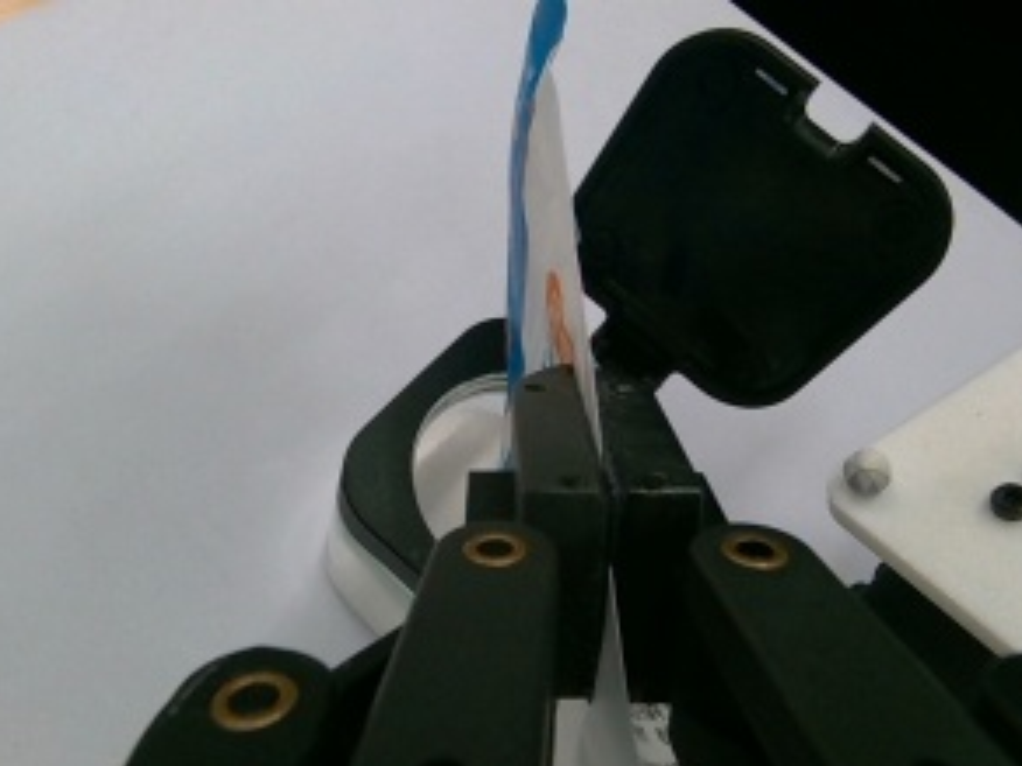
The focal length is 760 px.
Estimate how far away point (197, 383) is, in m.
0.26
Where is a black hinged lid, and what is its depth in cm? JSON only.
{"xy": [764, 232], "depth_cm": 16.9}
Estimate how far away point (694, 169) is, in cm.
17.0
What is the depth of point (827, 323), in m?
0.17
